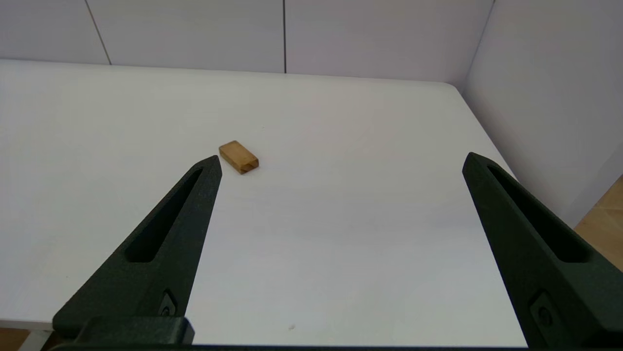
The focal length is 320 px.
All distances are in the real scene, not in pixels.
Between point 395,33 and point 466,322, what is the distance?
523 mm

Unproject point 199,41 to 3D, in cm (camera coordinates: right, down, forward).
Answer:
(-22.8, -27.6, 63.3)

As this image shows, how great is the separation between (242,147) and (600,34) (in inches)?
16.84

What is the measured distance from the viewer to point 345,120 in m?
0.513

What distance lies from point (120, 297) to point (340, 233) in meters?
0.272

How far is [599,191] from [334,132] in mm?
325

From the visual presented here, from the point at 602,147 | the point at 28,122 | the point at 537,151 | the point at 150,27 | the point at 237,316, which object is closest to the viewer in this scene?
the point at 237,316

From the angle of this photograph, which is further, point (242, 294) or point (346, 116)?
point (346, 116)

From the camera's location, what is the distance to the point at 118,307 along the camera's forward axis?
6.3cm

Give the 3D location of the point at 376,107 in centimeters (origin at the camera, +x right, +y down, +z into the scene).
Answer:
(11.3, -12.4, 55.3)

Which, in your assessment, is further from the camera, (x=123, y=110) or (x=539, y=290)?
(x=123, y=110)

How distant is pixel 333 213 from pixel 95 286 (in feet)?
0.952

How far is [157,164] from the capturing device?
0.413m

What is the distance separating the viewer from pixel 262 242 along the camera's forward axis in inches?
12.41

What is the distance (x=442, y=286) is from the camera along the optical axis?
0.280 metres

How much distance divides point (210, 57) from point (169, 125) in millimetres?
233

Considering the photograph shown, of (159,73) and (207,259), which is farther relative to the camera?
(159,73)

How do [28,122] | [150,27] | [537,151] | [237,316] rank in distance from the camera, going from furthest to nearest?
[150,27] → [28,122] → [537,151] → [237,316]

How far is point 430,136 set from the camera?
481 millimetres

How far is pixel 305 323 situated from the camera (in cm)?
25.2

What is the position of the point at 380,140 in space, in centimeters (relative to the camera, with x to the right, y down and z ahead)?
(10.2, -5.6, 46.8)

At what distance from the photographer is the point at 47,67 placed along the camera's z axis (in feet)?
2.189

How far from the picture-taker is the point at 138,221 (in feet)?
1.094
